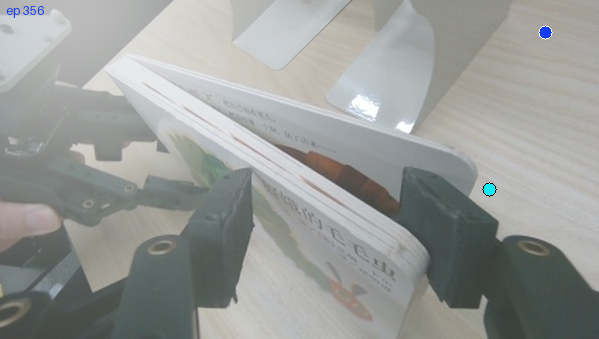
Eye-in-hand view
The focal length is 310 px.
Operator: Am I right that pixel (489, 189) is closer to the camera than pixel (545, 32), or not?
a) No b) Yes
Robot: b
